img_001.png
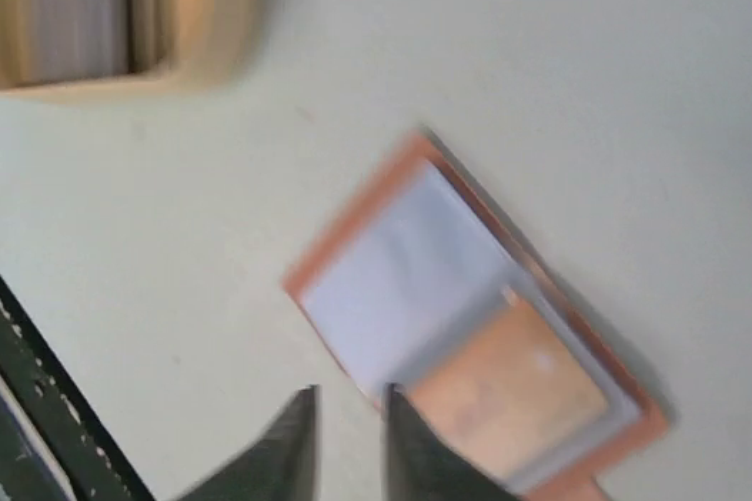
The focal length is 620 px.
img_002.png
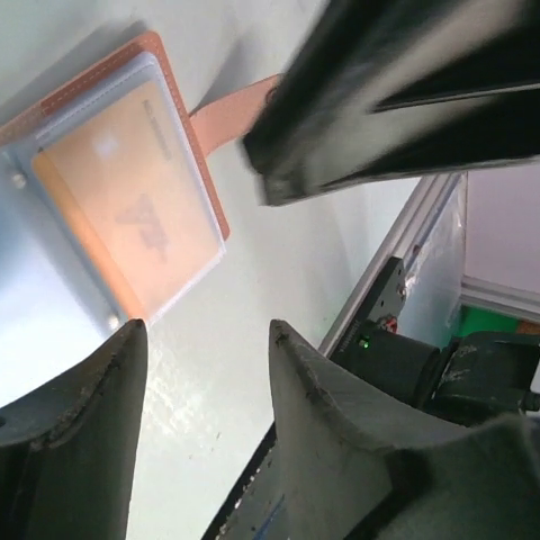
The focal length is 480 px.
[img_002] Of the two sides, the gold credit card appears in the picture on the left.
